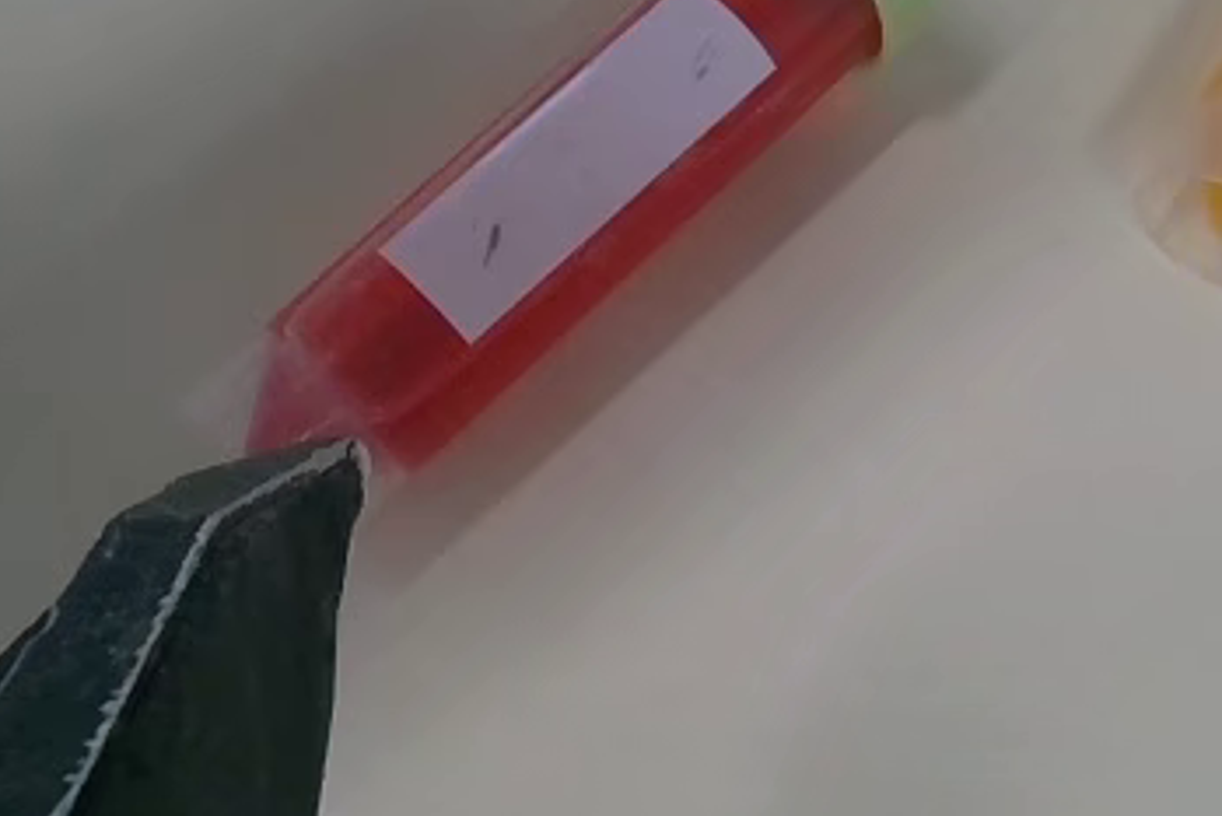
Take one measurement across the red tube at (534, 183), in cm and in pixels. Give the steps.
Physical size: about 2.8 cm
Edges: (485, 129), (618, 277)
Apparent size = sqrt((618 - 485)^2 + (277 - 129)^2) = 199 px
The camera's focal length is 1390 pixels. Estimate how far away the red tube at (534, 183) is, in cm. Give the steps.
Distance from the camera = focal length * physical size / apparent size = 1390 * 2.8 / 199 = 19.6 cm
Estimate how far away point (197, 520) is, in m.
0.076
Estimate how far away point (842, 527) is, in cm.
20.0
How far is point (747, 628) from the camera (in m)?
0.193
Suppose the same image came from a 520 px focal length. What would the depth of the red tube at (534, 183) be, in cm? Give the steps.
Distance from the camera = focal length * physical size / apparent size = 520 * 2.8 / 199 = 7.3 cm
